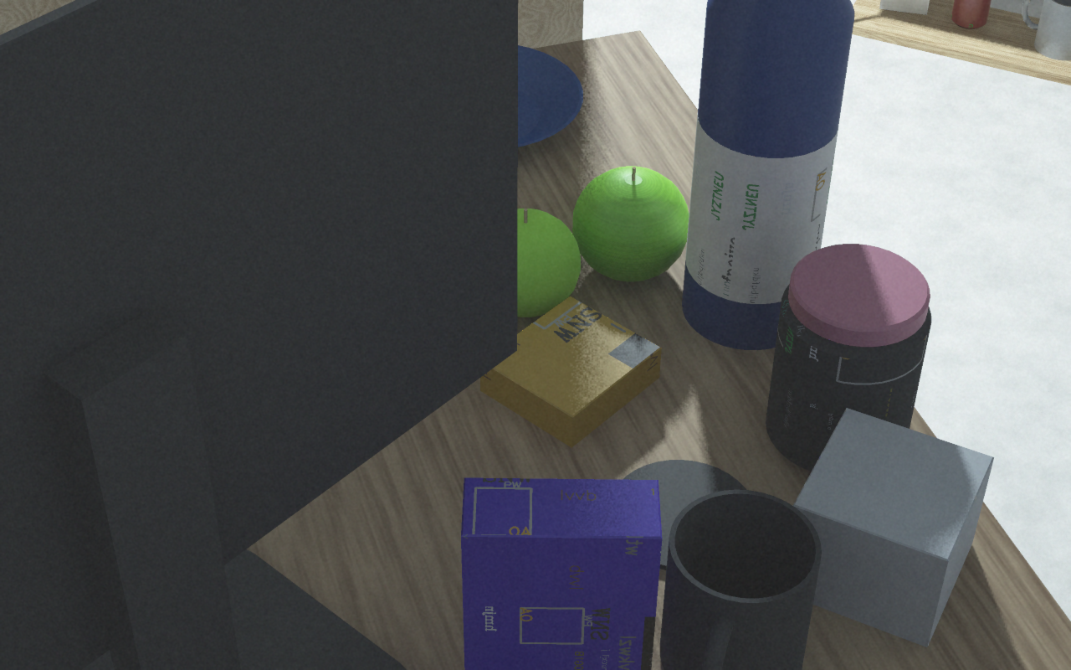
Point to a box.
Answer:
[892, 523]

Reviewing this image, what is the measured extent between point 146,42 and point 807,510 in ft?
1.487

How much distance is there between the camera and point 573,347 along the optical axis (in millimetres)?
1117

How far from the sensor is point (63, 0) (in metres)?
1.459

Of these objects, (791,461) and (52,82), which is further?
(791,461)

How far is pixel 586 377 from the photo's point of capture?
1096 mm

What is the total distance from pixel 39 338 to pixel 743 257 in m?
0.523

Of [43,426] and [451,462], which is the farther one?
[451,462]

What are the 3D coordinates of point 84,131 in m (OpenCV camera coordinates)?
(-0.176, -0.079, 0.679)

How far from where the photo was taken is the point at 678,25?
315.2 cm

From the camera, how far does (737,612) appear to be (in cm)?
88.3

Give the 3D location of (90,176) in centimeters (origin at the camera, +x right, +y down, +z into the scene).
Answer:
(-17.7, -6.3, 69.2)

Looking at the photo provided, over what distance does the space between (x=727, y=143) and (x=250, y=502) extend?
14.91 inches

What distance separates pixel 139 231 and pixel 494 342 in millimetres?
297

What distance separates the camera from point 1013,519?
2238 millimetres

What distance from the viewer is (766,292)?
3.695 feet

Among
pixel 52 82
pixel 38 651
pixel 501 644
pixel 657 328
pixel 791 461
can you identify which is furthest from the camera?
pixel 657 328

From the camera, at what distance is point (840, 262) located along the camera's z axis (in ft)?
3.393
